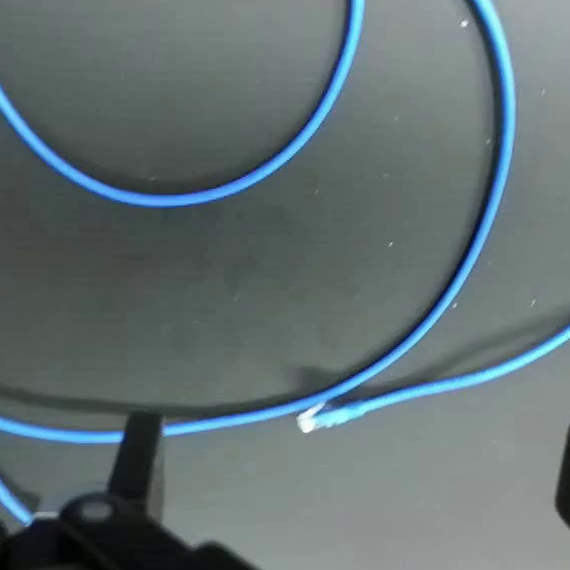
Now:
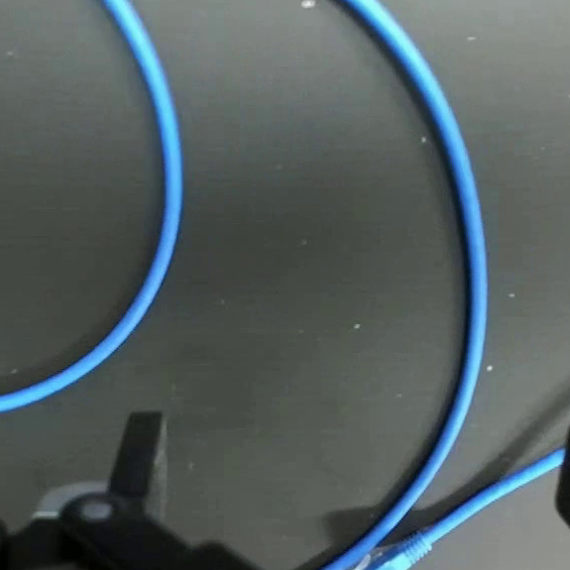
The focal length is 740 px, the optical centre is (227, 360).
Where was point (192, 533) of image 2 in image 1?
[211, 345]
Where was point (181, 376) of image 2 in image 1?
[262, 231]
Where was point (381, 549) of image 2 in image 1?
[332, 402]
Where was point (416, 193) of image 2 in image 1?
[467, 172]
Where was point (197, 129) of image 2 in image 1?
[360, 70]
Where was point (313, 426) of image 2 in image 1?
[329, 300]
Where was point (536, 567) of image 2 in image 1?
[418, 452]
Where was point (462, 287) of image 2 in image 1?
[464, 245]
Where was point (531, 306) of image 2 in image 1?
[497, 274]
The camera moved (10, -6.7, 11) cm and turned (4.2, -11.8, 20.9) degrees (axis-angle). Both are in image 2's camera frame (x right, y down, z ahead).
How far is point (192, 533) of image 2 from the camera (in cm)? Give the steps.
Same point in image 1: (211, 345)
Lens distortion: small
With the camera's turn undone = (211, 345) rotated by (-4.2, 11.8, -20.9) degrees = (367, 377)
Disparity in x = 367 - 192 = 175 px
Pixels from centre = 367 - 227 = 140 px
Depth = (focal length * move right - pixels from centre * move ahead) / disparity = (740 * 10 - 140 * 11) / 175 = (7400 - 1540) / 175 = 5860 / 175 = 33.5 cm
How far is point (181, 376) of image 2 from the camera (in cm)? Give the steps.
Same point in image 1: (262, 231)
Lens distortion: small
With the camera's turn undone = (262, 231) rotated by (-4.2, 11.8, -20.9) degrees = (374, 251)
Disparity in x = 374 - 181 = 193 px
Pixels from centre = 374 - 227 = 147 px
Depth = (focal length * move right - pixels from centre * move ahead) / disparity = (740 * 10 - 147 * 11) / 193 = (7400 - 1617) / 193 = 5783 / 193 = 30.0 cm
